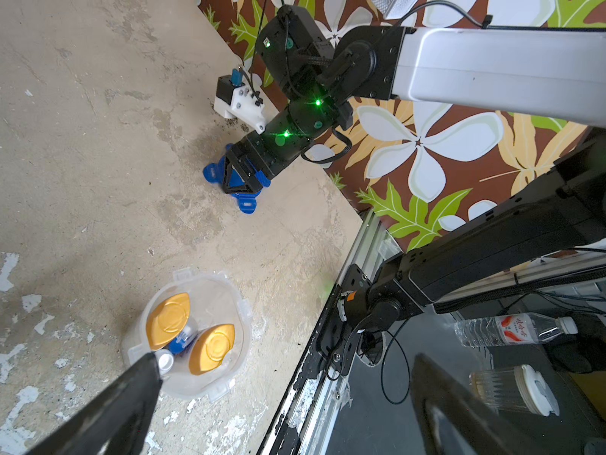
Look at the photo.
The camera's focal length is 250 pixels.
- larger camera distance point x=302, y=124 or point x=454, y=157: point x=454, y=157
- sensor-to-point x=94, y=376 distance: 230 millimetres
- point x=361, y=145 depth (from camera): 628 millimetres
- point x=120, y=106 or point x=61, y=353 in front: point x=61, y=353
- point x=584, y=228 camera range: 248 millimetres
